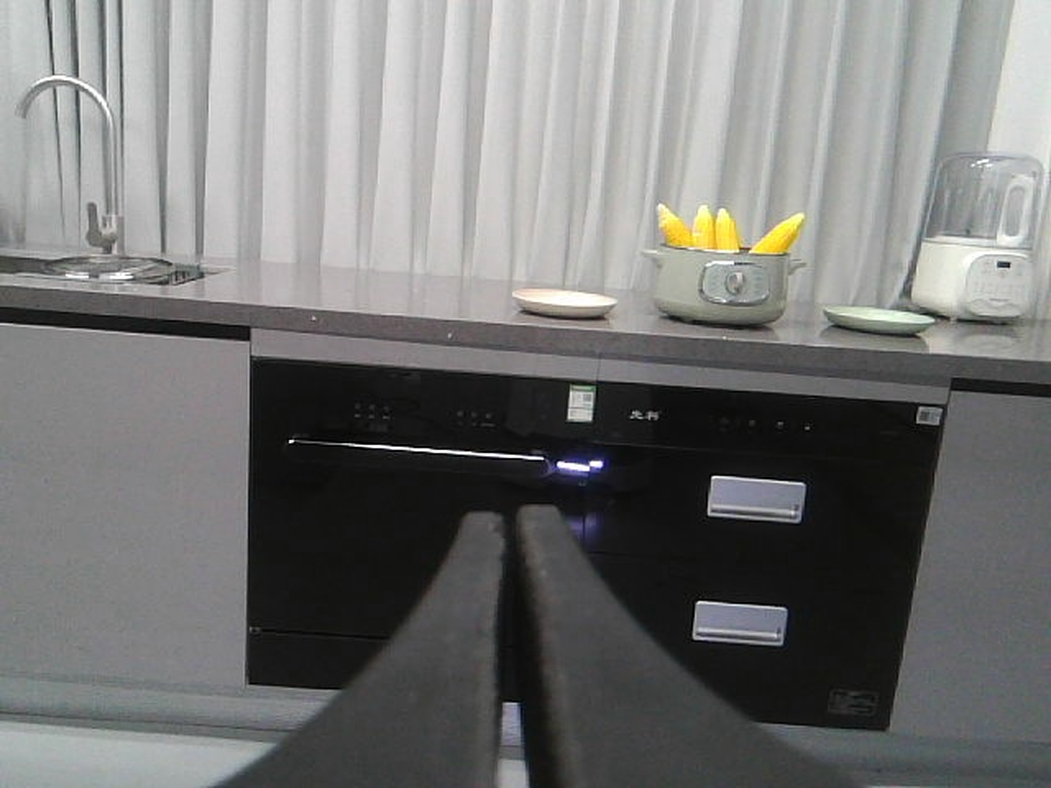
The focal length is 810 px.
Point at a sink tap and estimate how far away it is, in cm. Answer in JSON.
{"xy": [114, 151], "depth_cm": 181.6}
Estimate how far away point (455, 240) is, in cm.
191.5
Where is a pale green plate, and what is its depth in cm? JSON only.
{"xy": [877, 320], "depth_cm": 148.1}
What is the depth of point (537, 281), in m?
1.918
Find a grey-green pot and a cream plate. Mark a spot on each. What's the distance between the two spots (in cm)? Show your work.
Grey-green pot: pixel (721, 286), depth ≈ 139.1 cm
Cream plate: pixel (564, 302), depth ≈ 153.4 cm
Gap in the image plane ≈ 25.9 cm
Depth gap = 153.4 - 139.1 = 14.3 cm
Distance = sqrt(gap in the image plane^2 + depth gap^2) = sqrt(25.9^2 + 14.3^2) = 29.6 cm
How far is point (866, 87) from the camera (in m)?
1.839
